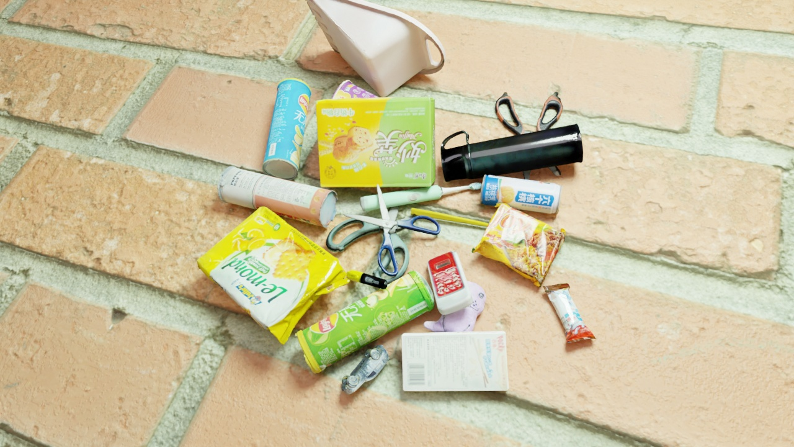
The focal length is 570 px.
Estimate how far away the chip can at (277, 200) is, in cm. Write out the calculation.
Opposite edges: (218, 181), (335, 210)
Real size parallel to the image plane ≈ 22.2 cm
Size in pixels = √((335 − 218)² + (210 − 181)²) = 121 px
Distance = focal length × real size / size in pixels = 570 × 22.2 / 121 = 104.6 cm
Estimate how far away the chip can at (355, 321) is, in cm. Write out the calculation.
Opposite edges: (304, 354), (430, 287)
Real size parallel to the image plane ≈ 22.6 cm
Size in pixels = √((430 − 304)² + (354 − 287)²) = 143 px
Distance = focal length × real size / size in pixels = 570 × 22.6 / 143 = 90.1 cm
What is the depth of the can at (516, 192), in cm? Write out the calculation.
Opposite edges: (481, 188), (559, 199)
Real size parallel to the image plane ≈ 13.7 cm
Size in pixels = √((559 − 481)² + (199 − 188)²) = 79 px
Distance = focal length × real size / size in pixels = 570 × 13.7 / 79 = 98.8 cm
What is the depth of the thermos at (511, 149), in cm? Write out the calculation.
Opposite edges: (441, 157), (582, 143)
Real size parallel to the image plane ≈ 25.2 cm
Size in pixels = √((582 − 441)² + (157 − 143)²) = 142 px
Distance = focal length × real size / size in pixels = 570 × 25.2 / 142 = 101.2 cm
